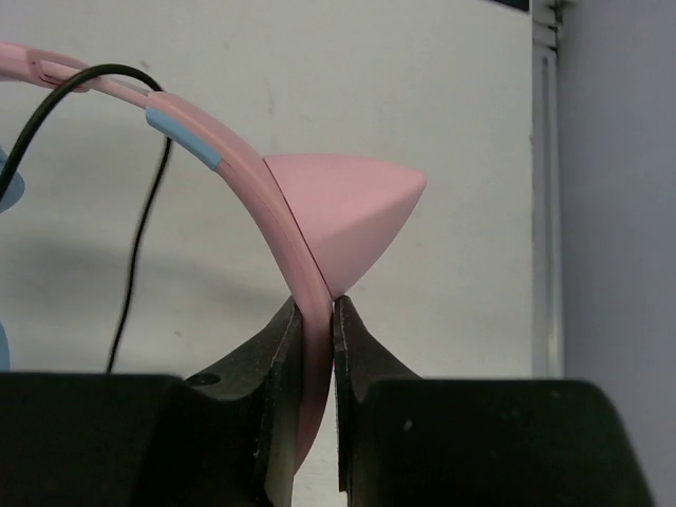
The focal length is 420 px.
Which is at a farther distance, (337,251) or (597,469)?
(337,251)

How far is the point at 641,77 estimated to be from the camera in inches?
15.61

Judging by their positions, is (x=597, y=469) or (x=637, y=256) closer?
(x=597, y=469)

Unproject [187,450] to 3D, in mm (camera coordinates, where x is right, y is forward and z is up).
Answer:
(-16, 42, -20)

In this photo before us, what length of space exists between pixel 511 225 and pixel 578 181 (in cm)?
10.6

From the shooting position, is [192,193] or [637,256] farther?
[637,256]

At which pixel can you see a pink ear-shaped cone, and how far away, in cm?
(343,217), 11.8 cm

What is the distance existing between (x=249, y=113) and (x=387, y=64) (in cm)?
14.8

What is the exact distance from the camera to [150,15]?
0.355 m

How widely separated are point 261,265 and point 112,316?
117mm

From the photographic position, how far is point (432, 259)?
0.383 metres

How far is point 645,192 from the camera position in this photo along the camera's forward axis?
1.229ft

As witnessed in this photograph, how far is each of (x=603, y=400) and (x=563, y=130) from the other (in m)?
0.517

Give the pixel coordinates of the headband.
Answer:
(306, 285)

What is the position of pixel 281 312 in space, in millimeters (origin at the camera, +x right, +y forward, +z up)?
(-18, 128, -16)

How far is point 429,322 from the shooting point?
37.0 cm

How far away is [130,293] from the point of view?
1.021 feet

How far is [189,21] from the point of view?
36.3 centimetres

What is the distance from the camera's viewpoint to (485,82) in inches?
17.05
